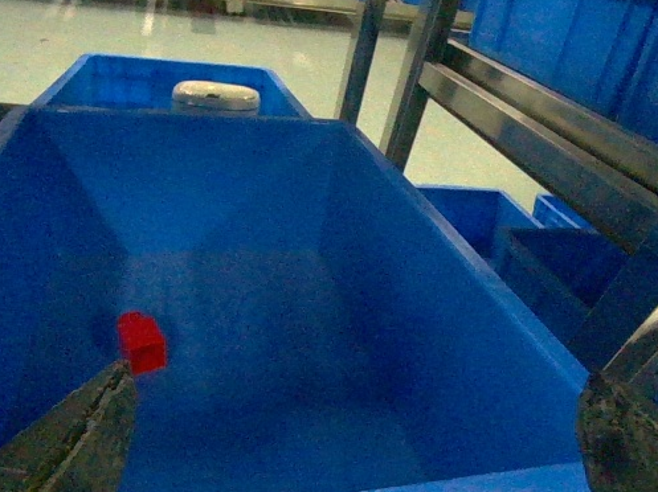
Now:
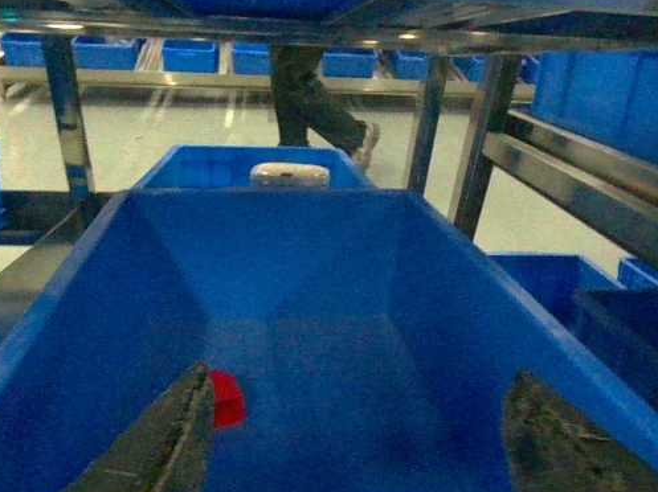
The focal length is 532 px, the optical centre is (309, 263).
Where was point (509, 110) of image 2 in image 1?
[448, 39]
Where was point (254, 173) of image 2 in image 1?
[177, 92]
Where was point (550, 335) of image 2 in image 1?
[488, 286]
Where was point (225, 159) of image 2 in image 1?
[144, 73]
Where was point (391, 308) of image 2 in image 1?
[321, 245]
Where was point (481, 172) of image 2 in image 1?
[415, 104]
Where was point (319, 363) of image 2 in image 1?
[246, 302]
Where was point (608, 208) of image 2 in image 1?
[540, 150]
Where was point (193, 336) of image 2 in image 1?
[109, 272]
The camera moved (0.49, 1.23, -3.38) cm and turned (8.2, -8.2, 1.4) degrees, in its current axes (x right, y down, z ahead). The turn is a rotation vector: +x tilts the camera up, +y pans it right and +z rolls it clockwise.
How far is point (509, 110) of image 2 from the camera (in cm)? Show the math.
Match in image 1: (448, 39)
Lens distortion: small
Without the rotation = (448, 39) rotated by (-8.2, 8.2, -1.4) degrees = (519, 112)
Shift in x = 519 - 509 = 10 px
Pixels from centre = 519 - 309 = 210 px
Depth = (focal length * move right - pixels from centre * move ahead) / shift = (532 * 0.49 - 210 * (-3.38)) / 10 = (260.68 - (-709.8)) / 10 = 970.48 / 10 = 97.0 cm
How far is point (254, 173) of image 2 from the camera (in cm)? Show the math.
Match in image 1: (177, 92)
Lens distortion: small
Without the rotation = (177, 92) rotated by (-8.2, 8.2, -1.4) degrees = (256, 178)
Shift in y = 178 - 173 = 5 px, too small to triangulate
Depth: about 89.0 cm
